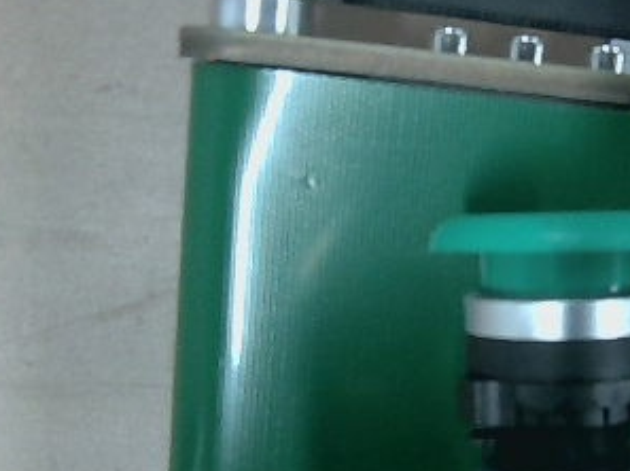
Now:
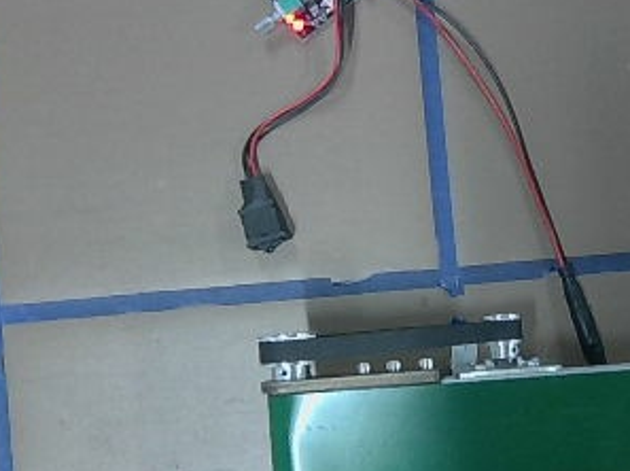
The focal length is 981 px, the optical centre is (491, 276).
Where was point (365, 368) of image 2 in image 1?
[455, 39]
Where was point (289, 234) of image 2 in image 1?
out of view
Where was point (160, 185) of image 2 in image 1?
out of view
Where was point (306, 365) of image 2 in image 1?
out of view
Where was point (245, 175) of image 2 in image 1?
out of view
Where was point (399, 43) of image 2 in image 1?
out of view
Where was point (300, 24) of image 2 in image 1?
out of view
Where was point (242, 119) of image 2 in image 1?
out of view
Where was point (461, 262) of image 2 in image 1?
out of view
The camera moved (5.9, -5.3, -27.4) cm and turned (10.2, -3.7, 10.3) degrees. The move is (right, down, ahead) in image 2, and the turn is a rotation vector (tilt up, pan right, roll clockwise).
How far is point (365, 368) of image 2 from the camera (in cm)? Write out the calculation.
In image 1: (455, 39)
Lens distortion: small
Corrected for the turn = (455, 39) rotated by (-10.2, 3.7, -10.3) degrees = (493, 222)
Disparity in y = 222 - 368 = -146 px
Pixels from centre = 222 - 276 = -54 px
Depth = (focal length · move down - pixels from centre · move ahead) / disparity = (981 · (-5.3) - (-54) · (-27.4)) / (-146) = (-5199.3 - 1479.6) / (-146) = -6678.9 / (-146) = 45.7 cm
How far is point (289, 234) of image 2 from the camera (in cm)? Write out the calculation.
In image 1: out of view, so can't triangulate
Depth ≈ 51.4 cm
